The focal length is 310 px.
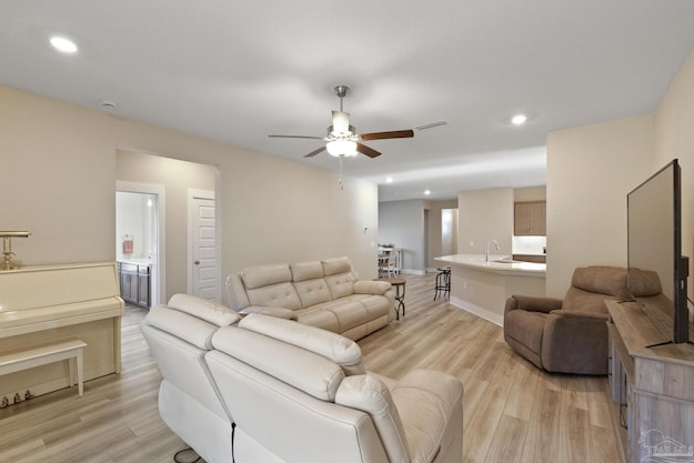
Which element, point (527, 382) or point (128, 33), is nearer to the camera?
point (128, 33)

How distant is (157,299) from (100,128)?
2869mm

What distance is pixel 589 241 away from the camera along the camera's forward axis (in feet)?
11.4

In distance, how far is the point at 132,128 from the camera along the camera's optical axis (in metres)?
3.32

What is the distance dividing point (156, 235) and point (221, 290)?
170 cm

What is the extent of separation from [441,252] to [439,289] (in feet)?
14.6

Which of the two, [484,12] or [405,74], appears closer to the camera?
[484,12]

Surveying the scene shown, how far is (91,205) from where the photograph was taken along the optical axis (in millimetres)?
3039

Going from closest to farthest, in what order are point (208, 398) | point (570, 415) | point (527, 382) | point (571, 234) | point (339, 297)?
1. point (208, 398)
2. point (570, 415)
3. point (527, 382)
4. point (571, 234)
5. point (339, 297)

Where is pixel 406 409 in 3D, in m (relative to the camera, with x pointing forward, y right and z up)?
(1.45, 0.28, -0.84)

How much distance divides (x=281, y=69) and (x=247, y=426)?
2.30 m

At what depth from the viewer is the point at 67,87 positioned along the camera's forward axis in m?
2.58

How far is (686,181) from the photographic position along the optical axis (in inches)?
87.2

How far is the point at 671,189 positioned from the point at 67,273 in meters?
4.41

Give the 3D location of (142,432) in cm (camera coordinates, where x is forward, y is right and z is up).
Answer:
(219, -146, -144)

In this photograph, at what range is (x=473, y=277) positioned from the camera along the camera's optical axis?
5.52 meters

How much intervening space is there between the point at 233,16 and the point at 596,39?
87.5 inches

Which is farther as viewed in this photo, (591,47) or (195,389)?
(591,47)

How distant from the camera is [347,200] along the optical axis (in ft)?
21.6

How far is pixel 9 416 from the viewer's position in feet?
7.72

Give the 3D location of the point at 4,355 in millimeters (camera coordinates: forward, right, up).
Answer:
(2396, -2685, -975)

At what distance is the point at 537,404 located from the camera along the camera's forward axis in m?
2.54

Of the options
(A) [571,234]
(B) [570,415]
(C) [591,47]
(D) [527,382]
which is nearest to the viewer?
(C) [591,47]
